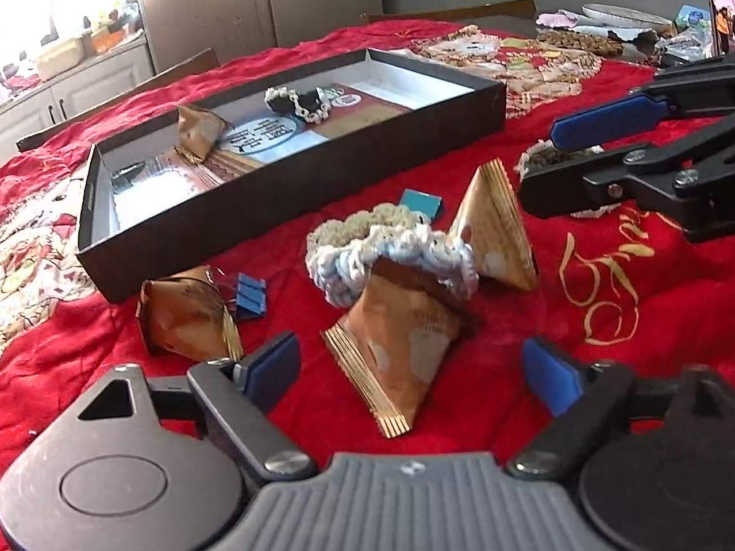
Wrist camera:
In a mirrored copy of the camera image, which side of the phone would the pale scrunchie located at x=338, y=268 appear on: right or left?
right
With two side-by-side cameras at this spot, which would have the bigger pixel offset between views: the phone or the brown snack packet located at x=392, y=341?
the brown snack packet
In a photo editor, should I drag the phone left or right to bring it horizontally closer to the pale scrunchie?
left
